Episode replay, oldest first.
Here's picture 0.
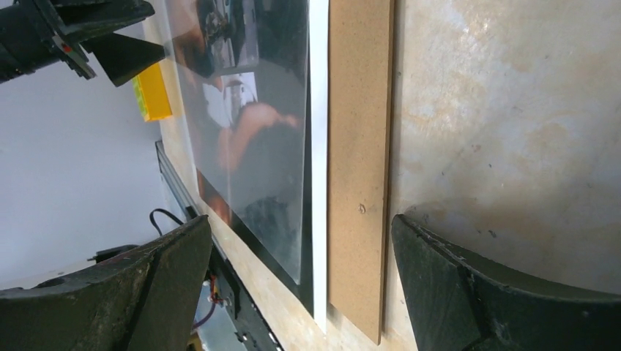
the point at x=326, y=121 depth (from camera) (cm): 17
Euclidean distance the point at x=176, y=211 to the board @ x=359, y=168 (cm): 58
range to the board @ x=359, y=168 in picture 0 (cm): 16
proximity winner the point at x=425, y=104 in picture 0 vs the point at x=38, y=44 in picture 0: point at x=425, y=104 in picture 0
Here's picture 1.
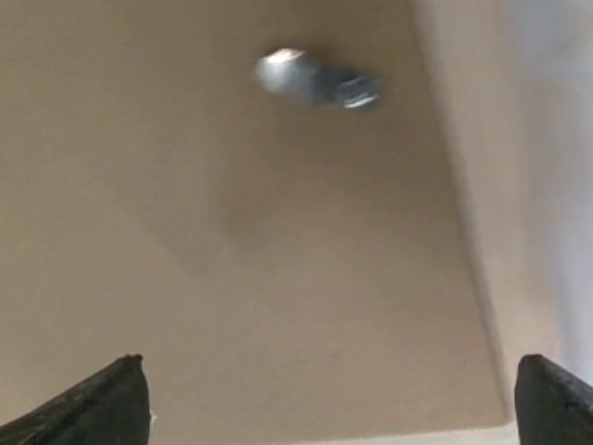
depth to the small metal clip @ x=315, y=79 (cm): 14
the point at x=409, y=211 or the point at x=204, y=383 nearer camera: point at x=409, y=211
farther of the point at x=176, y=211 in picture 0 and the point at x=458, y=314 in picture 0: point at x=176, y=211 in picture 0
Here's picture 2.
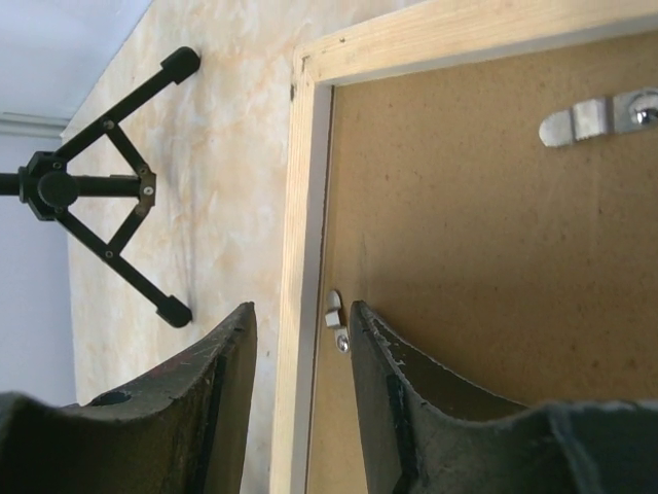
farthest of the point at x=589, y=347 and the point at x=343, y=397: point at x=343, y=397
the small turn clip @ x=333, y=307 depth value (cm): 16
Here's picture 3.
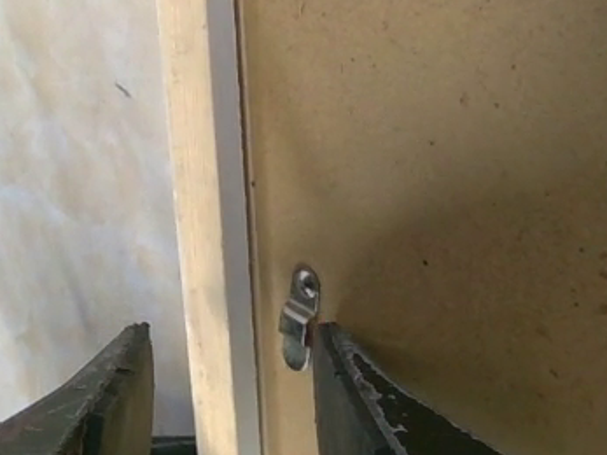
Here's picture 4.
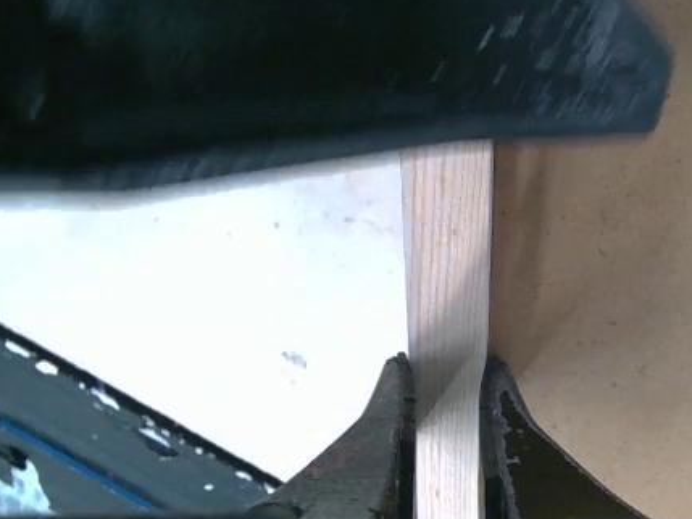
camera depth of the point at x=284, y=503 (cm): 8
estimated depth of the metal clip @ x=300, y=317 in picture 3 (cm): 16
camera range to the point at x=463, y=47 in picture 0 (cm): 10
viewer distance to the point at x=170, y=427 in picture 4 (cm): 35
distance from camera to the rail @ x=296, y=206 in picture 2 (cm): 16
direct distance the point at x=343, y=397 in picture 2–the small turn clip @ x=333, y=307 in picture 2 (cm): 3
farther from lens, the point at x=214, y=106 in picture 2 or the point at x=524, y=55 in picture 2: point at x=214, y=106 in picture 2
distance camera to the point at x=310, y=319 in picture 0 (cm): 26
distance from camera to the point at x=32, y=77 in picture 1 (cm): 16
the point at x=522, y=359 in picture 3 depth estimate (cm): 12
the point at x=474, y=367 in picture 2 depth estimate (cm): 12
